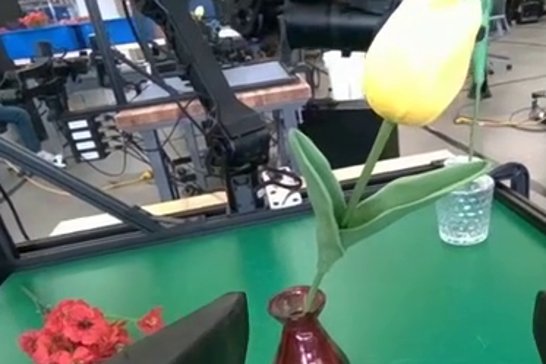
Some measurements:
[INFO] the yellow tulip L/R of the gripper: Right.
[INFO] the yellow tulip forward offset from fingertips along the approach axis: 7.3 cm.
